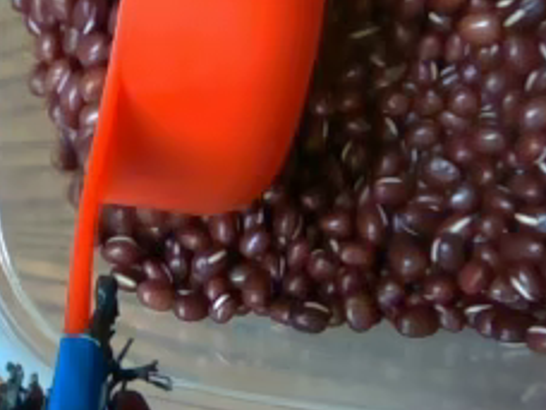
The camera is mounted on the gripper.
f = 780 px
the surface at [401, 97] distance to camera = 15.8 cm
the surface at [8, 279] distance to camera = 14.1 cm
the surface at [135, 193] distance to camera = 12.8 cm
the surface at [10, 25] distance to camera = 14.3 cm
